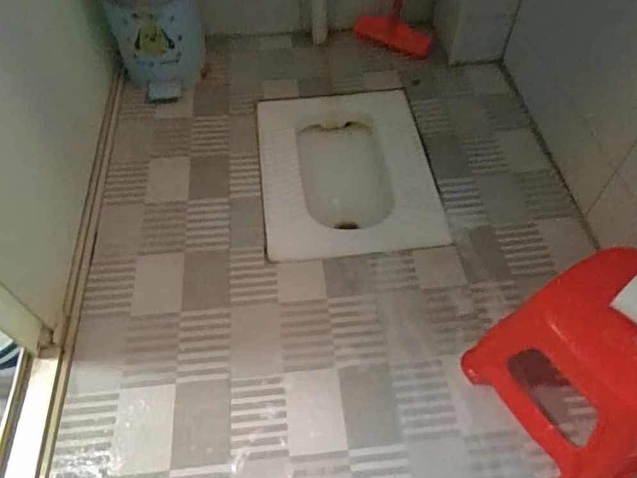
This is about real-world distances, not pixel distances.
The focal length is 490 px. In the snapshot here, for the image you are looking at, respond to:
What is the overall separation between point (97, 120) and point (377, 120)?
730mm

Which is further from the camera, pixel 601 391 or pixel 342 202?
pixel 342 202

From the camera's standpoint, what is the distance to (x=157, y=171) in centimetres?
125.3

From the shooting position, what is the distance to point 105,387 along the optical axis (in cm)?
89.7

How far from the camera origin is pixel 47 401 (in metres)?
0.888

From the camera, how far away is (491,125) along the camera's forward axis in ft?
4.407

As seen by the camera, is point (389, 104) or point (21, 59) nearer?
point (21, 59)

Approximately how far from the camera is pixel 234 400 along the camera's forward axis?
893 mm

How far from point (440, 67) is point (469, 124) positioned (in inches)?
8.91

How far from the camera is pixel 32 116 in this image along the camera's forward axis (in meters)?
1.059

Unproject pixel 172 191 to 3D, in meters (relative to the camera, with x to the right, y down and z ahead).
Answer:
(-0.362, -0.118, 1.218)

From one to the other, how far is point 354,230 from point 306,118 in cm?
43.6

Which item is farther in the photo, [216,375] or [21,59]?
[21,59]

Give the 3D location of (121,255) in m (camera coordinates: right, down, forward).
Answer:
(-0.440, 0.038, 1.102)

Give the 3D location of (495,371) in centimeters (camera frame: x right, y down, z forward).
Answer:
(29.1, 21.8, 81.0)

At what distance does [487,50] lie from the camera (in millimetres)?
1438

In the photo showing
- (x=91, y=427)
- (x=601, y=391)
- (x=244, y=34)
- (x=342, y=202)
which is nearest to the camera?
(x=601, y=391)

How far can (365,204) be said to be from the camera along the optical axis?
1.357m

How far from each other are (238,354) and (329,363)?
176mm

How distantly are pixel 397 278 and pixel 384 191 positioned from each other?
352mm

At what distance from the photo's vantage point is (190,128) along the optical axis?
135.4cm

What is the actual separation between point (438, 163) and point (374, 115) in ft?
0.843

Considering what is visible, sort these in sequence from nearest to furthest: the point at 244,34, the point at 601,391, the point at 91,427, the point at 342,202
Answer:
the point at 601,391 → the point at 91,427 → the point at 342,202 → the point at 244,34
